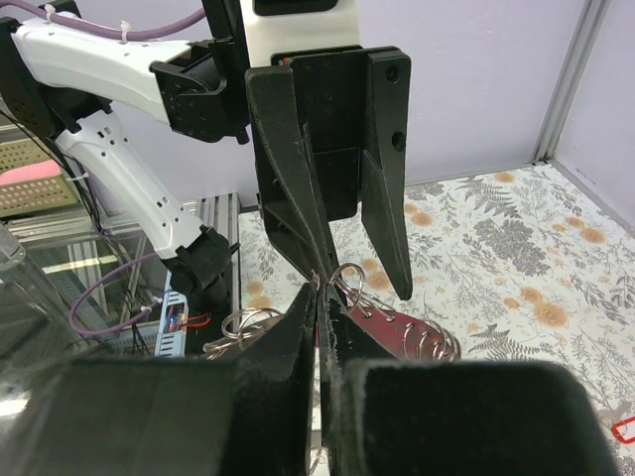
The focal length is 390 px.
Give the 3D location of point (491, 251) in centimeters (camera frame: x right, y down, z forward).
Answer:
(30.4, 1.6, 68.9)

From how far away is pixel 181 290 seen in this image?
1.847 ft

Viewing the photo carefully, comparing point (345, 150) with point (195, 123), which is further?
point (195, 123)

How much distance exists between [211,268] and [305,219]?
0.394 m

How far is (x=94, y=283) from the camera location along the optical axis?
727 mm

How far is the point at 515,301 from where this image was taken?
23.89 inches

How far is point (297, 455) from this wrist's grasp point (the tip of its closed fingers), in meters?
0.085

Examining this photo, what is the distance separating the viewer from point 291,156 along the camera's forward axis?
0.184 meters

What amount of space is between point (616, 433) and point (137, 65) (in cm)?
64.2

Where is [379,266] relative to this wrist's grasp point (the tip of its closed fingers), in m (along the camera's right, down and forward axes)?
(0.103, 0.023, 0.532)

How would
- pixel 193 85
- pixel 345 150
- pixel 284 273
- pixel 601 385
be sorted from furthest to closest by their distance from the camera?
pixel 284 273, pixel 601 385, pixel 193 85, pixel 345 150

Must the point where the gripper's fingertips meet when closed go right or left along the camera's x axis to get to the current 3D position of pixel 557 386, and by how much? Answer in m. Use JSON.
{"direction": "right", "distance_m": 0.021}

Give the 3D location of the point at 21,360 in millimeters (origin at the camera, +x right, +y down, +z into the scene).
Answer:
(-476, 188, 609)

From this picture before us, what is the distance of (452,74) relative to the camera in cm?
76.5

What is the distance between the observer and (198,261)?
53.3 centimetres

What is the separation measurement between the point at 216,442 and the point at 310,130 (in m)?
0.194

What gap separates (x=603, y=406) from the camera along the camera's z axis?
483mm

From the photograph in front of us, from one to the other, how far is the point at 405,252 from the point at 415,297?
0.456 m

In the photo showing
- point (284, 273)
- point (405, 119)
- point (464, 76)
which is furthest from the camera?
point (464, 76)

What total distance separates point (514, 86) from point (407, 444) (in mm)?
933

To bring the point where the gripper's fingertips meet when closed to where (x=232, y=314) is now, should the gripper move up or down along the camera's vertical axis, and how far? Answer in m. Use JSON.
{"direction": "down", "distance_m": 0.093}

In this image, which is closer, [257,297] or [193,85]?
[193,85]

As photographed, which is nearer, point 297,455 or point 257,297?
point 297,455

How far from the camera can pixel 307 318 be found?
4.20 inches

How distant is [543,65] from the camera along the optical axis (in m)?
0.779

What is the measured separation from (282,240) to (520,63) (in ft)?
2.532

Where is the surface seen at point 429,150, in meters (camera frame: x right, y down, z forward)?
(0.245, -0.209, 0.878)
